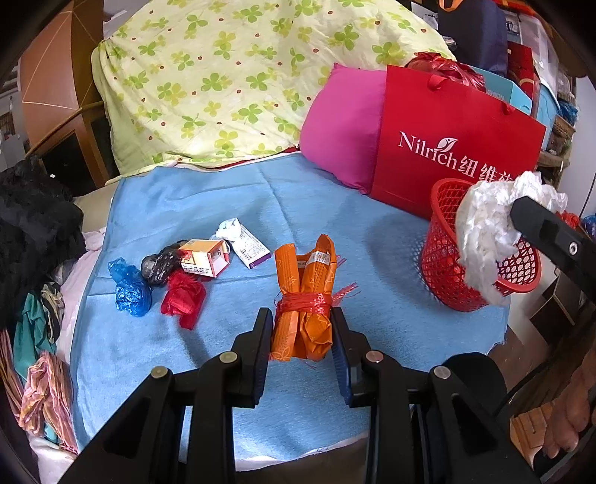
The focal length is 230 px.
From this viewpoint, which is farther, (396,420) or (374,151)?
(374,151)

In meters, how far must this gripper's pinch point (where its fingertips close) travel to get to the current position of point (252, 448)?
0.22

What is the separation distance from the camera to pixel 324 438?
208 mm

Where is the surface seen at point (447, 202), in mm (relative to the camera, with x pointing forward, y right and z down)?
(355, 282, -100)

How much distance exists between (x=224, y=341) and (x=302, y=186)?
433mm

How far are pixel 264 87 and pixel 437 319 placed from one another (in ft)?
3.40

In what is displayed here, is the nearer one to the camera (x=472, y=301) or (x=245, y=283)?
(x=472, y=301)

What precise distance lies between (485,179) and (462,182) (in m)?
0.06

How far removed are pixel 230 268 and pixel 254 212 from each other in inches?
6.57

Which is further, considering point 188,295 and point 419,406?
point 188,295

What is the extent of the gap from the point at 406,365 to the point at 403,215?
1.119ft

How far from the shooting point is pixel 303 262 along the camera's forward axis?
133 millimetres

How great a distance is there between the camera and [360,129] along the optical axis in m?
0.47

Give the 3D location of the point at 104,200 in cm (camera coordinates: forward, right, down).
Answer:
(58.6, -69.2, -19.9)

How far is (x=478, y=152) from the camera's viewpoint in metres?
0.28

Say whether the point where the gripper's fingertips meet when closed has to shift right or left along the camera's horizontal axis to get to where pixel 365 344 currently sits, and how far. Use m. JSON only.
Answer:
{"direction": "right", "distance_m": 0.029}

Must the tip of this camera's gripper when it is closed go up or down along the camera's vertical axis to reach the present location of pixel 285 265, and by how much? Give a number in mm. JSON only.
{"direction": "up", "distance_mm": 29}

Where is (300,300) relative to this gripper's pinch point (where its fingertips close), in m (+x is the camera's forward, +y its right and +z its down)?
(-0.014, 0.002, -0.012)

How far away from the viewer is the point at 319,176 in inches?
24.66

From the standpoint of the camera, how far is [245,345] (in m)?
0.09

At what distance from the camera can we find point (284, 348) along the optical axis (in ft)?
0.34

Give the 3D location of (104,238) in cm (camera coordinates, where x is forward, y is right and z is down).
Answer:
(49.3, -56.5, -5.0)

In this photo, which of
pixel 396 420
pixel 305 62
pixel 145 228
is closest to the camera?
pixel 396 420

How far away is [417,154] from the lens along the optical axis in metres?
0.38

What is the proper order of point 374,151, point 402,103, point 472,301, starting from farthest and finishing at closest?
point 374,151, point 402,103, point 472,301

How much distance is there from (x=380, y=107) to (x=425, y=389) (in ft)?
1.80

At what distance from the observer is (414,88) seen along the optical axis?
11.33 inches
